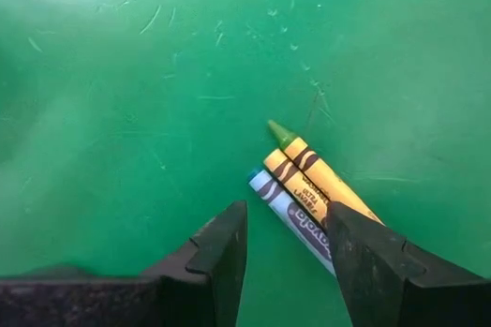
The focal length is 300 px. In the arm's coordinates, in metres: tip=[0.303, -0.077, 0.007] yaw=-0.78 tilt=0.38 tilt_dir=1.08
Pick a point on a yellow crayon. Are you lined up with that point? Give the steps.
Yellow crayon: pixel (305, 191)
Going straight down, the gripper lands at: (288, 211)
Gap right in the image ≈ 0.006 m
Gap up in the image ≈ 0.008 m
Image right, in the arm's axes = (cos(yaw), sin(yaw)) = (cos(-0.78), sin(-0.78)) = (0.711, -0.703)
Image up, in the arm's axes = (-sin(yaw), cos(yaw)) = (0.703, 0.711)
Move = gap right · image right + gap up · image up = 0.006 · (0.711, -0.703) + 0.008 · (0.703, 0.711) = (0.010, 0.001) m
New position = tip + move = (0.303, -0.077) + (0.010, 0.001) = (0.313, -0.076) m
Length of the move = √(0.010² + 0.001²) = 0.010 m
Lined up (within 0.02 m)? 0.010 < 0.02, so yes
